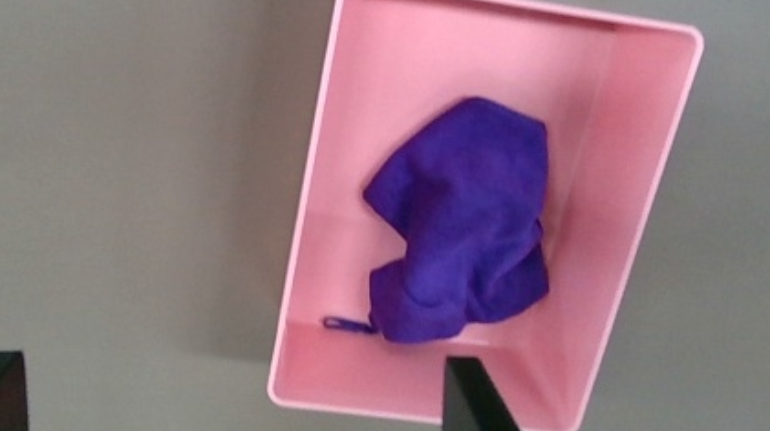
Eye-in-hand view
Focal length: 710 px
distance from fingertips to the pink bin seen at [417, 46] (cm) = 41.8
the purple cloth seen at [461, 185] fingertip range (cm) = 40.8
